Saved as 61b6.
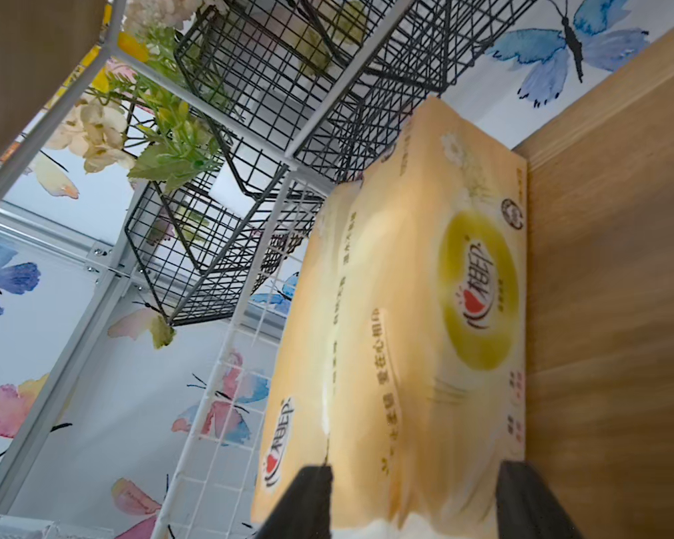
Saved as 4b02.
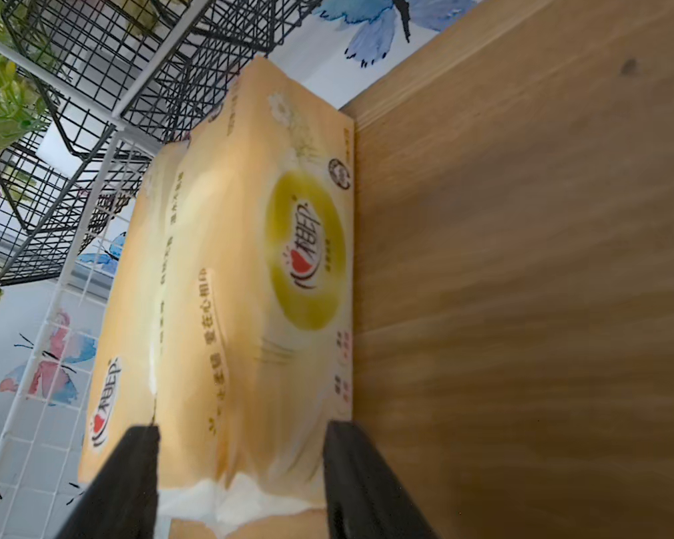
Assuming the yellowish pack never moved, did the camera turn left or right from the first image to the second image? right
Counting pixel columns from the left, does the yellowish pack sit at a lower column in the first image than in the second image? no
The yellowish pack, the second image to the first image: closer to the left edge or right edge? right edge
